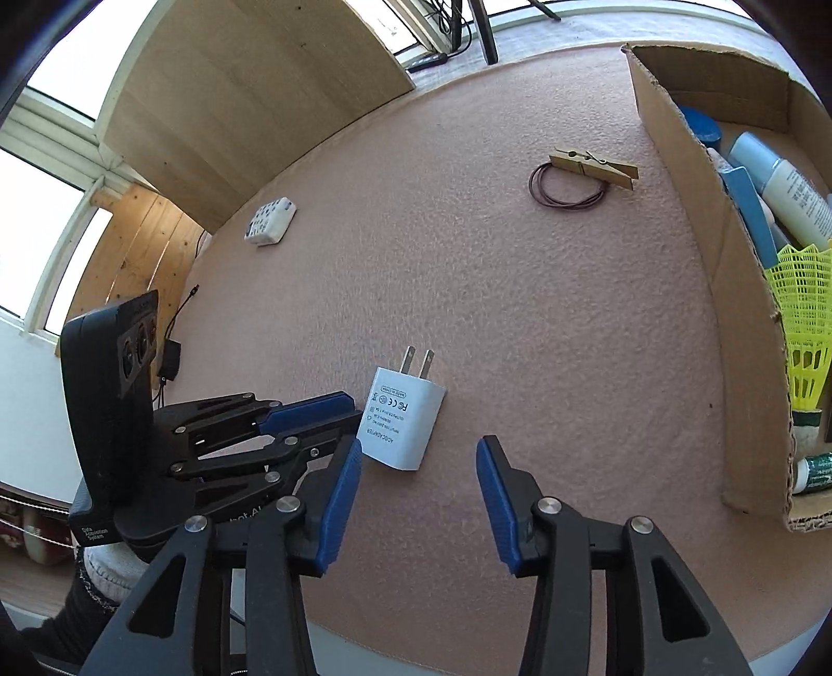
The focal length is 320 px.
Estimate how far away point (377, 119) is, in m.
0.328
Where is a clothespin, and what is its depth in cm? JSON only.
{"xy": [585, 163], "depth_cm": 14.7}
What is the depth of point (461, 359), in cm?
17.3
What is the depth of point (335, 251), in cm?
26.8
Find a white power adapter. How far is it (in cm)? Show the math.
Location: (403, 404)
Endpoints: (369, 394), (436, 417)
Span in pixels = √((436 − 369)² + (417 − 394)²) = 71 px
Real span ≈ 3.6 cm
Distance = focal length × real span / span in pixels = 320 × 3.6 / 71 = 16.2 cm
